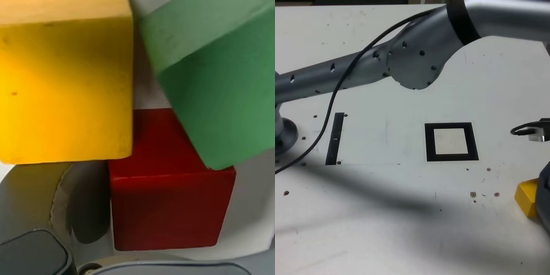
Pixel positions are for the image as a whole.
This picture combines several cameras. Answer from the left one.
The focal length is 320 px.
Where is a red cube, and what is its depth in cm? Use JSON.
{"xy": [170, 186], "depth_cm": 10.0}
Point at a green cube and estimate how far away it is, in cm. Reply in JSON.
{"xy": [247, 59], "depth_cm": 7.6}
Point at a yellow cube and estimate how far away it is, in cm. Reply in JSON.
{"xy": [51, 73], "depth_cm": 7.8}
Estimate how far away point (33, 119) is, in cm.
8.6
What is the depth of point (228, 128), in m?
0.088
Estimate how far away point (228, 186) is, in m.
0.100
